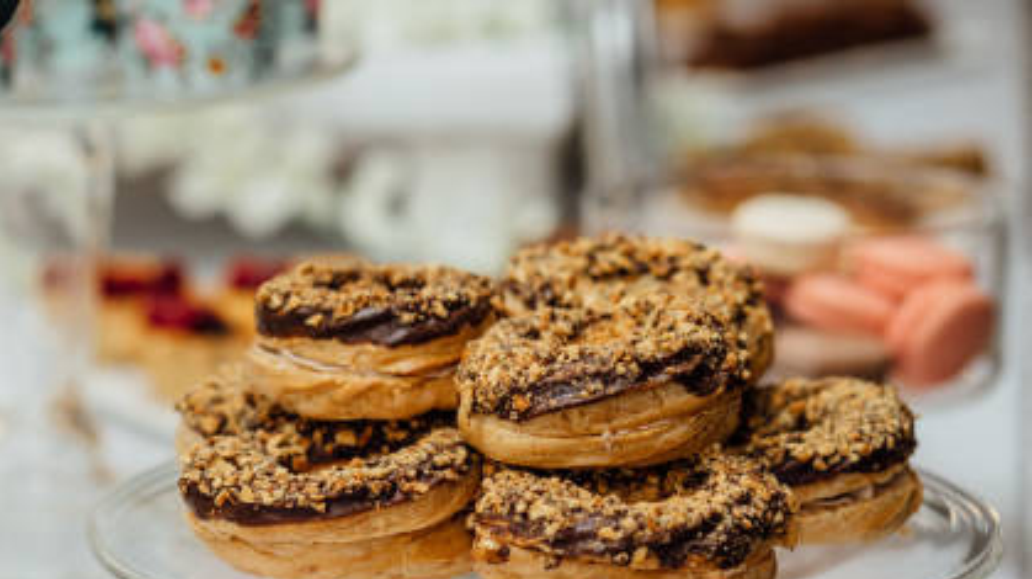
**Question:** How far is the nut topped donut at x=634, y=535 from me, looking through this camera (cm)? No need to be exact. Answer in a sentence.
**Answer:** It's about 88cm away.

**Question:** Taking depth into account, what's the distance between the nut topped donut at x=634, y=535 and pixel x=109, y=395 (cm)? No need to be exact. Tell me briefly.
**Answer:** Somewhere around 63cm.

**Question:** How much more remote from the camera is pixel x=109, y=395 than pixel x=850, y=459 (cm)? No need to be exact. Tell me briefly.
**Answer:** by 54cm

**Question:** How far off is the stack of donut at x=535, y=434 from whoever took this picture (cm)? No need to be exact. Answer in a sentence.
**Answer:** The depth is 90cm.

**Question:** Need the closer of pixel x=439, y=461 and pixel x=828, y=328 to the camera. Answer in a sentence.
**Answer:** It looks like pixel x=439, y=461 is nearer.

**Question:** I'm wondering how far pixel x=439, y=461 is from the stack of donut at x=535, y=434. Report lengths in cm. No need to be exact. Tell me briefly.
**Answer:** 3cm or so.

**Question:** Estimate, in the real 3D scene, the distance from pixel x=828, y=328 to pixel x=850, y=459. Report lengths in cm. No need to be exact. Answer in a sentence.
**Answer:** It's about 31cm.

